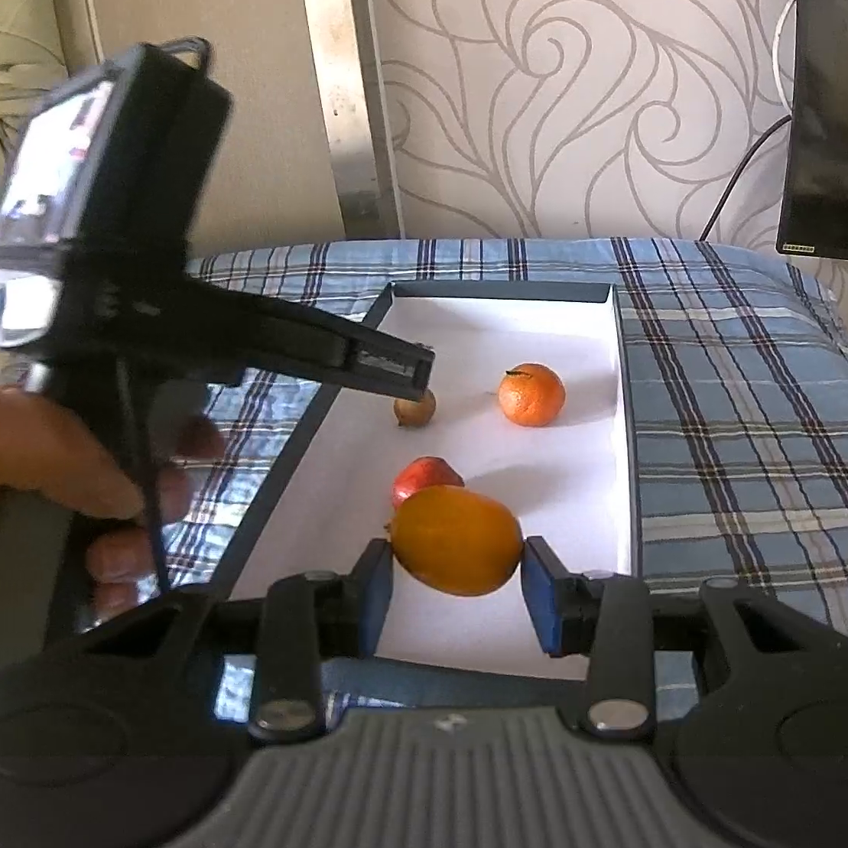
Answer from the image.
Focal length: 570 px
Question: Suppose a laser rangefinder on the camera measures both. Which reflection returns sooner, the small orange fruit located at [531, 393] or the large orange fruit located at [454, 537]?
[1] the small orange fruit
[2] the large orange fruit
Answer: 2

Question: Which of the red fruit located at [437, 469] or the large orange fruit located at [454, 537] could the wrist camera touch with a longer straight move?
[1] the large orange fruit
[2] the red fruit
Answer: 2

Question: If fog creeps into the image from the bottom edge, which of the large orange fruit located at [454, 537] or the small orange fruit located at [531, 393] is swallowed first?
[1] the large orange fruit
[2] the small orange fruit
Answer: 1

